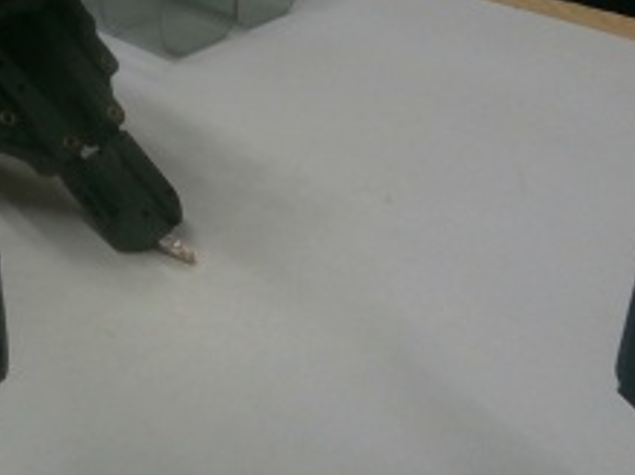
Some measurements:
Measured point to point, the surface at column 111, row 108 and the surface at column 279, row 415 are 13.0 cm apart.
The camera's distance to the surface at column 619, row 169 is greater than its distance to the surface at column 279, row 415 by 11.2 cm.
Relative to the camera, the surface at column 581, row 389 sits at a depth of 20.3 cm.
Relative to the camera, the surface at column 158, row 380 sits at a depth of 19.4 cm.
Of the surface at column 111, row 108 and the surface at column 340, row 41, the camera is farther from the surface at column 340, row 41.
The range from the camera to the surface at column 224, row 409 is 18.8 cm.
